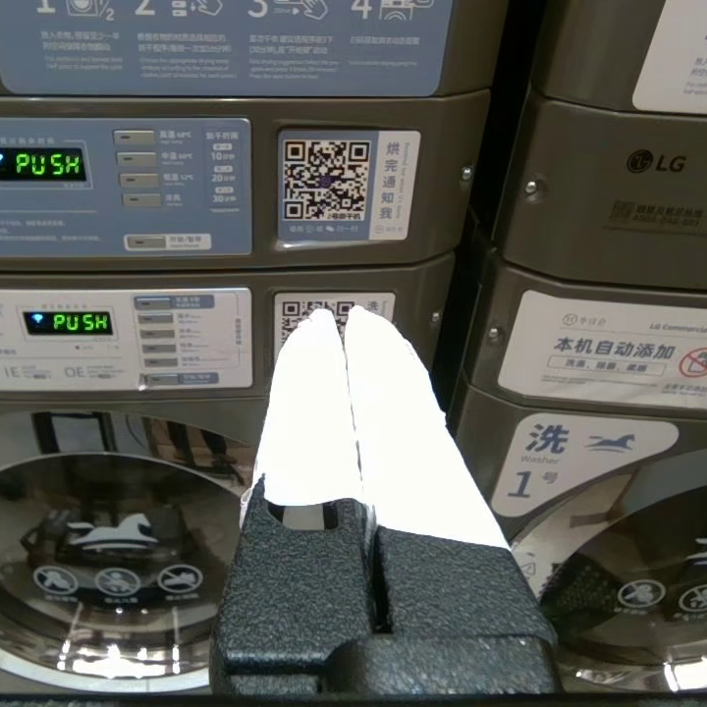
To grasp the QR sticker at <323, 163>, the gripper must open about 6.2 cm.
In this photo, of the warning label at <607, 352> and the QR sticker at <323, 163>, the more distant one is the warning label.
